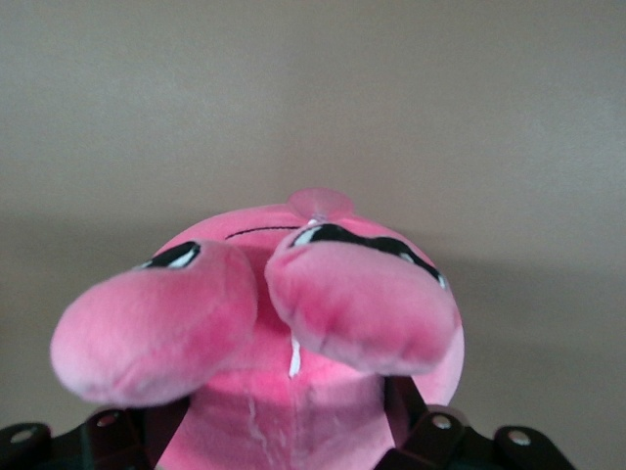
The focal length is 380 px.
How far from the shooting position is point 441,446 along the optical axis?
97mm

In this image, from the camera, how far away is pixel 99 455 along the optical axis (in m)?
0.09

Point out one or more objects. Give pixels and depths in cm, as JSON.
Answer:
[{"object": "toy", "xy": [293, 333], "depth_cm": 11.5}]

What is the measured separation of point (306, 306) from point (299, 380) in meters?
0.05

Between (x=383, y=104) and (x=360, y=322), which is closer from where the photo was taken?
(x=360, y=322)

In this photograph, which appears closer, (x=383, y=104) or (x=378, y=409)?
(x=378, y=409)

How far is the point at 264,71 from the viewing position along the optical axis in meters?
0.25

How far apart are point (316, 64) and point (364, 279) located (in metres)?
0.18

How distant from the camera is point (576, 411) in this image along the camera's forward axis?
0.870 ft

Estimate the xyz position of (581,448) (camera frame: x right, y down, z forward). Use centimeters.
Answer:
(19.0, 15.2, 26.9)

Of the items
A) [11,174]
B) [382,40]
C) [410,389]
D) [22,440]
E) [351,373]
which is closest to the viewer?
[22,440]

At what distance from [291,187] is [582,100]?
19.4 cm

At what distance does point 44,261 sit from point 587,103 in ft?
1.26

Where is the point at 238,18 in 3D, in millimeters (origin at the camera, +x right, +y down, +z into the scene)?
(-50, -141, 243)

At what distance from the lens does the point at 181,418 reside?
0.14m

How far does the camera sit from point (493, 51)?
0.24 metres

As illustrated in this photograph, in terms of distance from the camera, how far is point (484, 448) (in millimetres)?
103

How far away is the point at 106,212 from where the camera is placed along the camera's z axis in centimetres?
26.5
